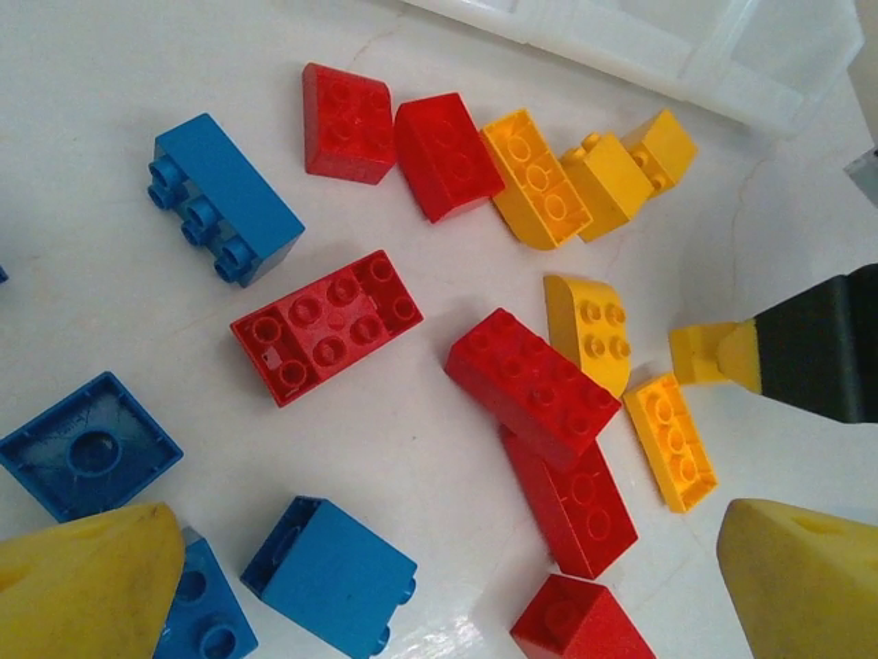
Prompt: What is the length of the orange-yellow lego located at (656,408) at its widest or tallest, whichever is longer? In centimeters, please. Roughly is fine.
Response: ~6cm

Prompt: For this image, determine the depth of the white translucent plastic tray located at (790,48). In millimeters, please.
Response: ~372mm

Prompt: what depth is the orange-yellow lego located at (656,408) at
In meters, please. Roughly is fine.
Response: ~0.27m

